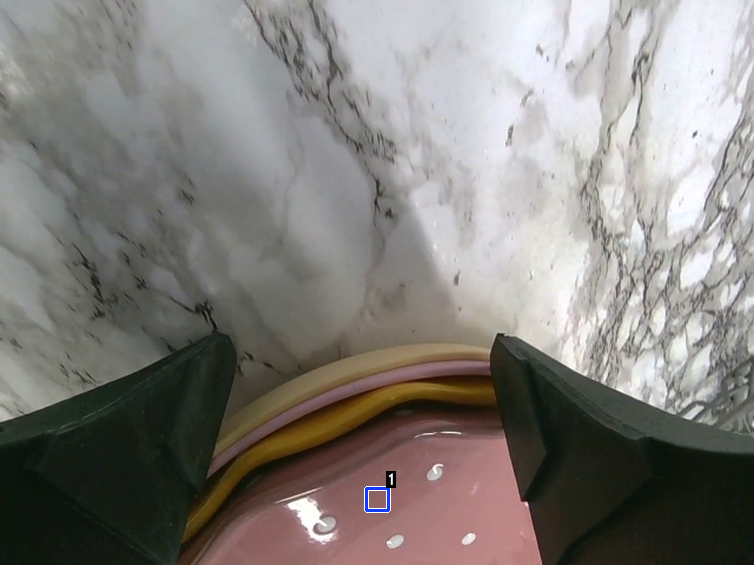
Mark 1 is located 5.9 cm from the end effector's fingertips.
